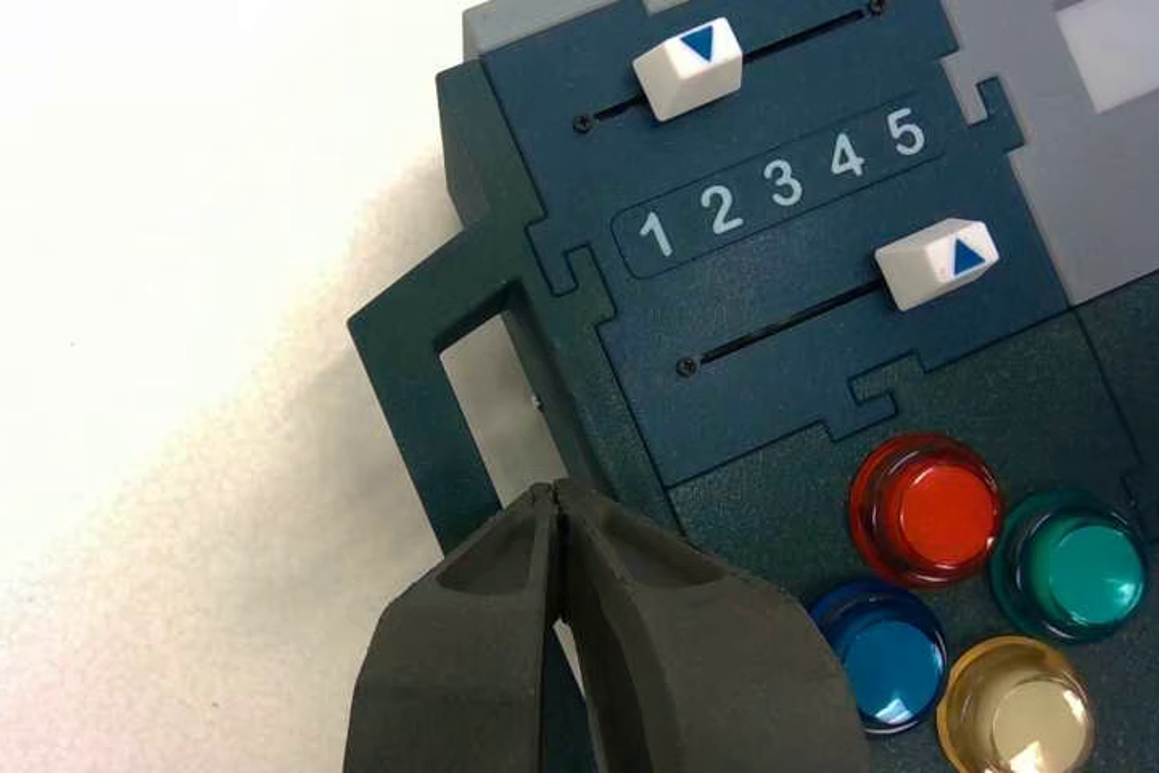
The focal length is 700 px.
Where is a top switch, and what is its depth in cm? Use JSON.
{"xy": [686, 68], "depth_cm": 13.3}
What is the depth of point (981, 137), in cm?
15.0
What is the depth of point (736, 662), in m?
0.072
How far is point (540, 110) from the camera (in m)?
0.145
